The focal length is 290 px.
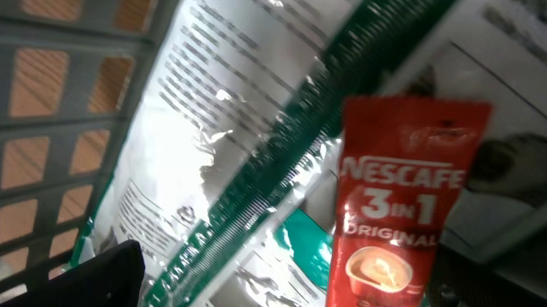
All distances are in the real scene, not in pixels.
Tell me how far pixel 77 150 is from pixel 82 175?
0.052ft

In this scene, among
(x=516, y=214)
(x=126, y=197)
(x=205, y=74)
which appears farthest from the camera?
(x=126, y=197)

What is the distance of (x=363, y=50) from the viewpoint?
80 millimetres

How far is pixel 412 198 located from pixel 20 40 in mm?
117

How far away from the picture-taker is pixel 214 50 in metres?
0.10

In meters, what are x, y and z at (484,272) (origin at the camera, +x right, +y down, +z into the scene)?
(0.051, 0.029, 0.069)

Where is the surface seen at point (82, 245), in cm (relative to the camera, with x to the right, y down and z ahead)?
(-10.6, 5.1, 16.2)

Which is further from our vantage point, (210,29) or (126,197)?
(126,197)

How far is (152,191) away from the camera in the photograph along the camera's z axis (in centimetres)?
12.6

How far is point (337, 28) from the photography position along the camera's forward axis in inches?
3.20

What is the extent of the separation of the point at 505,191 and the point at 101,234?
17.4cm

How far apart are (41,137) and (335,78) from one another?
104 mm

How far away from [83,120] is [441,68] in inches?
4.82

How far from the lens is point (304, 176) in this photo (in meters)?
0.10

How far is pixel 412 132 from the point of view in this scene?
0.248ft

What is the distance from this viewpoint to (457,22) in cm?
7.2

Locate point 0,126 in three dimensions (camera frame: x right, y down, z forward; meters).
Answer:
(-0.086, -0.008, 0.093)

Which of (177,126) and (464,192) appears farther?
(177,126)

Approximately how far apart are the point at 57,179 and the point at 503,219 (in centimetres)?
16.1

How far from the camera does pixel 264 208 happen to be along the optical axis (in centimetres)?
10.8

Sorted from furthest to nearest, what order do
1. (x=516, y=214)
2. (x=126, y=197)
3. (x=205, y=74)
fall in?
(x=126, y=197)
(x=205, y=74)
(x=516, y=214)

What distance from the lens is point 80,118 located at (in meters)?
0.11

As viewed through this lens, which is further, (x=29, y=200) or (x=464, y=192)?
(x=29, y=200)
